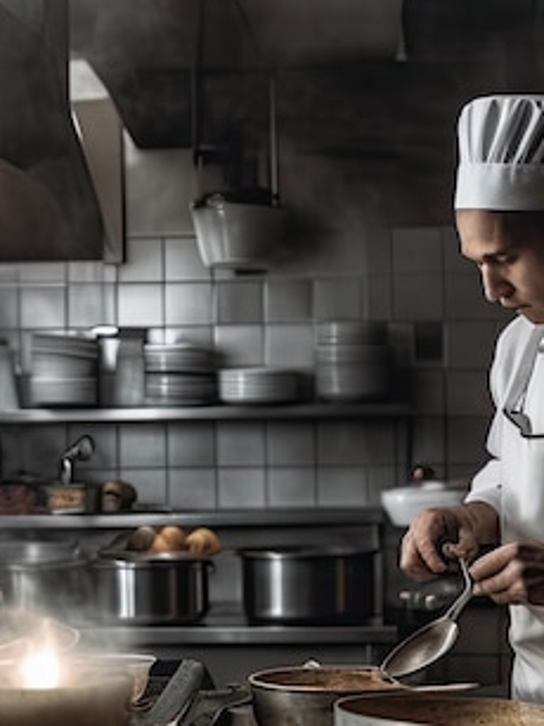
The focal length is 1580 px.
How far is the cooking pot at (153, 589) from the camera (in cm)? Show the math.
Edge pixels: (95, 589), (209, 589)
Real size ≈ 34.4 cm
Apparent size = 209 - 95 = 114 px
Depth = focal length · real size / apparent size = 1580 · 34.4 / 114 = 476.8 cm
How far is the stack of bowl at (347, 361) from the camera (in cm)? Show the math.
Edge pixels: (352, 320), (352, 402)
Real size ≈ 28.5 cm
Apparent size = 402 - 320 = 82 px
Depth = focal length · real size / apparent size = 1580 · 28.5 / 82 = 549.1 cm
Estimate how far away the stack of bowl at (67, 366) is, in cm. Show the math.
Edge pixels: (63, 333), (63, 408)
Real size ≈ 25.9 cm
Apparent size = 408 - 333 = 75 px
Depth = focal length · real size / apparent size = 1580 · 25.9 / 75 = 545.6 cm
